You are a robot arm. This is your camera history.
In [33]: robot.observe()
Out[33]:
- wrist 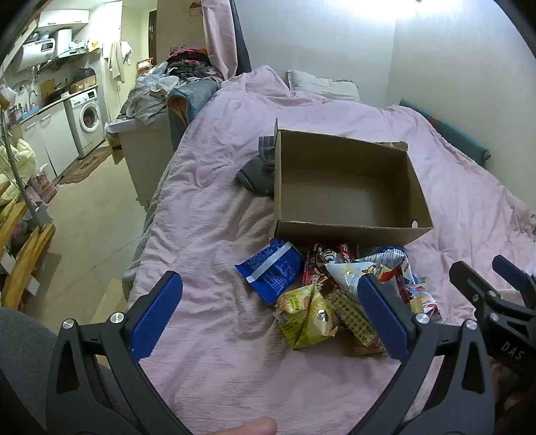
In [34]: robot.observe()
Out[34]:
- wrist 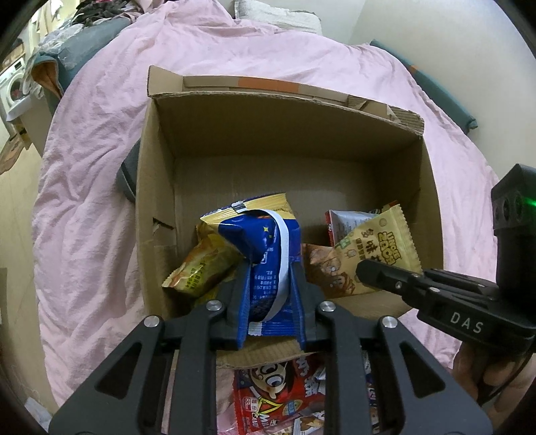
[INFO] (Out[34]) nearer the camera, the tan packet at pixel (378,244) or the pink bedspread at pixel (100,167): the tan packet
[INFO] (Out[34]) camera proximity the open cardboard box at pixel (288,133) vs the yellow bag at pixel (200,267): the yellow bag
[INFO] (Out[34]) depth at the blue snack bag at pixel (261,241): 0.11 m
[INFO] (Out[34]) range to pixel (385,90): 0.61 m
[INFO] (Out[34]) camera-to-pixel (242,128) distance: 0.17 m
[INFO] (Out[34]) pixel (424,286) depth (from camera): 0.09 m
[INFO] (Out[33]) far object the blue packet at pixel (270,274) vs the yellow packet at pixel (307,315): the blue packet
